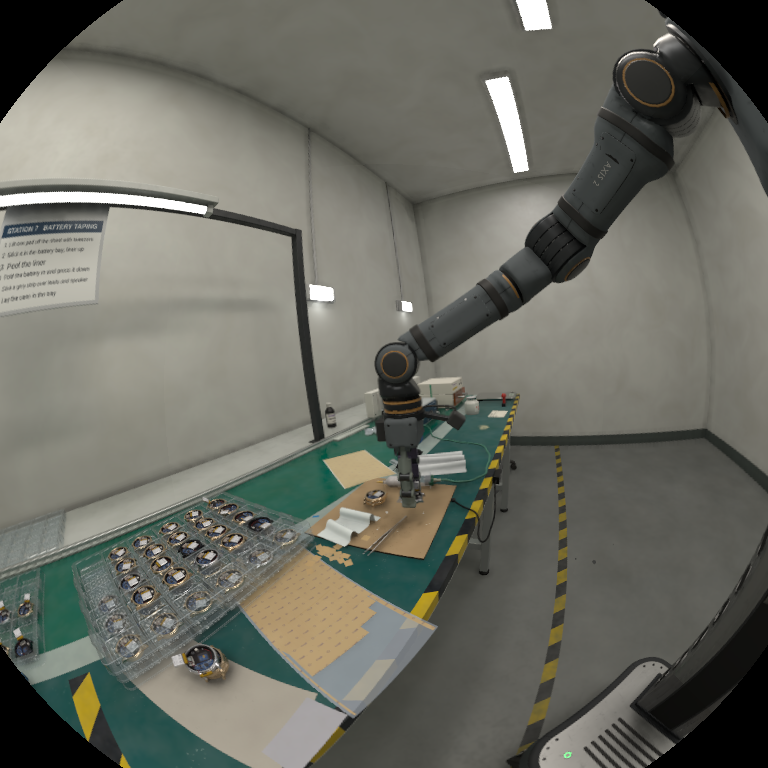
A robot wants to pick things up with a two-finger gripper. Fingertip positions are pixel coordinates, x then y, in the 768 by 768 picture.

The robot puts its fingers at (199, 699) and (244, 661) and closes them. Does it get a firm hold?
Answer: No

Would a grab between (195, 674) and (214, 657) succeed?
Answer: No

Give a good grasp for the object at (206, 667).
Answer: [[186, 686], [230, 651]]

